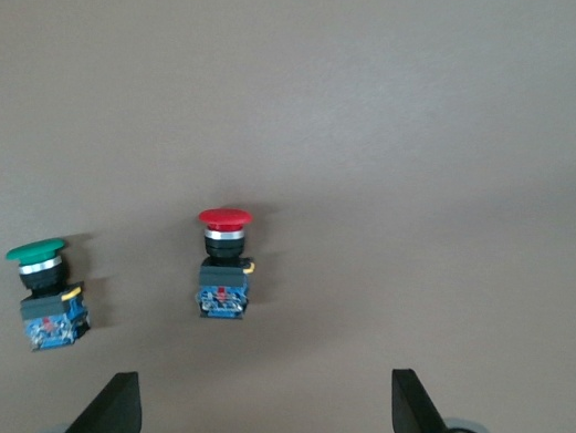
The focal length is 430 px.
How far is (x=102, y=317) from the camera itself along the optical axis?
1.135 ft

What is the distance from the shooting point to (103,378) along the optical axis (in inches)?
13.88

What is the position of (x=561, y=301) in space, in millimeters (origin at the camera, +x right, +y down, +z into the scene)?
(219, 68, 336)

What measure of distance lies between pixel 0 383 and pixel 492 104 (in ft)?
1.486

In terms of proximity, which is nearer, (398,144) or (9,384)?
(398,144)

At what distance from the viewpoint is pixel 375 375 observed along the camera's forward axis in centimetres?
34.7

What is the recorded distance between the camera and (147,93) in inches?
12.66

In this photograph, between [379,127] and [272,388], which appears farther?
[272,388]

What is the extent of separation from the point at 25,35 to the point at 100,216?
0.466 ft

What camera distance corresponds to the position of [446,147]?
0.322m

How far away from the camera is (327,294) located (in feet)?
1.113

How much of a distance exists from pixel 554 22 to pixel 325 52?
16.9 centimetres

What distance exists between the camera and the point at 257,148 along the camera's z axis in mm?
326

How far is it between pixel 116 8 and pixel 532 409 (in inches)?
17.92

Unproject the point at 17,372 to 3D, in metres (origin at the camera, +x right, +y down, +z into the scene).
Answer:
(-0.225, 0.129, 0.353)

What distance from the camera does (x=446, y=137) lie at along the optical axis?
32.1 centimetres

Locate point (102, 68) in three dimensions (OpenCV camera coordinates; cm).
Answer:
(-13.8, -11.0, 32.0)

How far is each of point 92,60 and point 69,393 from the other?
0.268 m

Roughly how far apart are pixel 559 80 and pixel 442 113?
90mm

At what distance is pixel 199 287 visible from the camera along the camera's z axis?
1.036 feet
